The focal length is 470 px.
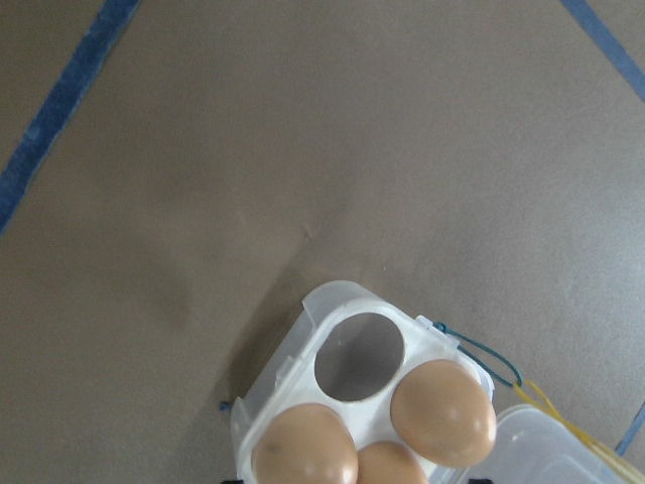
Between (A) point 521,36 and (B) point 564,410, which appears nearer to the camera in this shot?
(A) point 521,36

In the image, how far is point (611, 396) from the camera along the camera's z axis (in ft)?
1.010

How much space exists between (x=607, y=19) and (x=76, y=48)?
0.808ft

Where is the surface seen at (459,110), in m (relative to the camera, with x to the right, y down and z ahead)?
(0.064, -0.063, 0.220)

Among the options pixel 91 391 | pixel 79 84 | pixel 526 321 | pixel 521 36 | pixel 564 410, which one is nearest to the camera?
pixel 79 84

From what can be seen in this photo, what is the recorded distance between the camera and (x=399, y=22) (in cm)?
20.1

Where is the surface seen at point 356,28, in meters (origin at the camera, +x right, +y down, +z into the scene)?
(0.014, -0.090, 0.196)

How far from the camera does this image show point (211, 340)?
207 mm

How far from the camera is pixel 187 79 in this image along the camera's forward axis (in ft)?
0.588

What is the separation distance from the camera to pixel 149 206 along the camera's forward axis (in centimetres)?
18.6

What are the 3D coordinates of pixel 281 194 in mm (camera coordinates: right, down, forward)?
(-18, -22, 202)

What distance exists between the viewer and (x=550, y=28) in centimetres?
22.6

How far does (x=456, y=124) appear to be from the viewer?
0.222 m

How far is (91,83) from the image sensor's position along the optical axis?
170mm

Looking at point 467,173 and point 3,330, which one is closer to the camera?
point 3,330

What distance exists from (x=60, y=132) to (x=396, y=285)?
0.517ft

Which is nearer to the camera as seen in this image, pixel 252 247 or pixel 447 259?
pixel 252 247

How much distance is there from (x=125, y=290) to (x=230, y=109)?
3.33 inches

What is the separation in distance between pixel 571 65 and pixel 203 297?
0.213m

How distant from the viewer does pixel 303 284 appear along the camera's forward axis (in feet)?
0.706

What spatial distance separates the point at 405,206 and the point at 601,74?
0.129 m

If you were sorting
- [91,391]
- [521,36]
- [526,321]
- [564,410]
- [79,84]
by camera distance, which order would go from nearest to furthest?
[79,84] → [91,391] → [521,36] → [526,321] → [564,410]

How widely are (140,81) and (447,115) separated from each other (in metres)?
0.134
